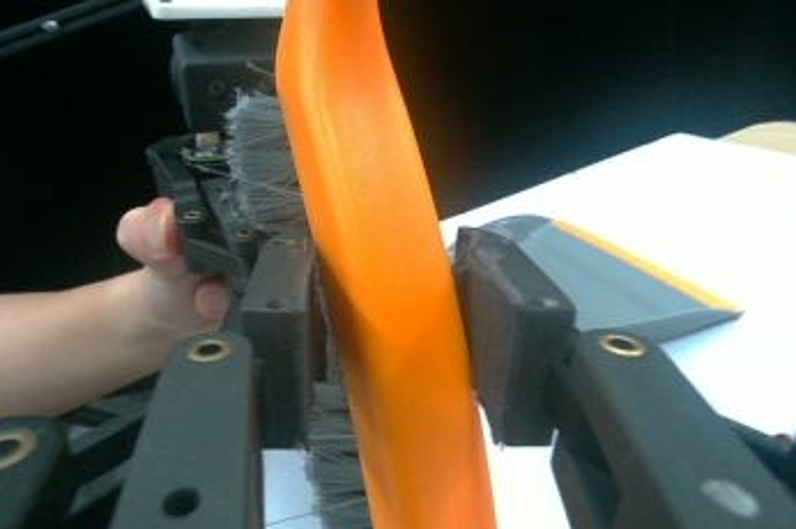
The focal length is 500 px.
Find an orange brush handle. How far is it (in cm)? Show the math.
Position in the image: (392, 302)
Edges: (324, 289), (448, 262)
Apparent size = √((448 − 324)² + (289 − 262)²) = 127 px
Physical size ≈ 2.3 cm
Depth = focal length × physical size / apparent size = 500 × 2.3 / 127 = 9.1 cm
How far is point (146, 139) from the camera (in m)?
0.890
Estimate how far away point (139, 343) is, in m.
0.289
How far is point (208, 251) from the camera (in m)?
0.158
